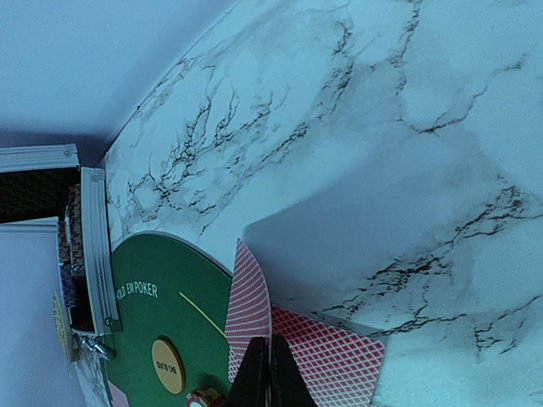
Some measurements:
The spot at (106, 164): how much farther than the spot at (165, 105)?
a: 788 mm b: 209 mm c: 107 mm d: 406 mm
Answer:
c: 107 mm
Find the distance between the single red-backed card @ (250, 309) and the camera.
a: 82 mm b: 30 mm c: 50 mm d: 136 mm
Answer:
d: 136 mm
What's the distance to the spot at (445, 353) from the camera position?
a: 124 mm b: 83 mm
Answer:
b: 83 mm
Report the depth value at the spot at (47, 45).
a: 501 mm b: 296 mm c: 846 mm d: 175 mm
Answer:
d: 175 mm
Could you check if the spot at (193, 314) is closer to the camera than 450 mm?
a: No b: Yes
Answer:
b: Yes
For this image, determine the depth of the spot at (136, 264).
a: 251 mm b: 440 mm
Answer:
a: 251 mm
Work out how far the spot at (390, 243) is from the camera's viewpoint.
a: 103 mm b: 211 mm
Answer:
a: 103 mm
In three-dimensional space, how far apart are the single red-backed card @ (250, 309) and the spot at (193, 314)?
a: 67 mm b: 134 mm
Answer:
a: 67 mm
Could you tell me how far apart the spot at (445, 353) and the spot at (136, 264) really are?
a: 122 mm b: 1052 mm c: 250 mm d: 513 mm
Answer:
c: 250 mm
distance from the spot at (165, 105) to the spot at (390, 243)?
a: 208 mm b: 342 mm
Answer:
a: 208 mm
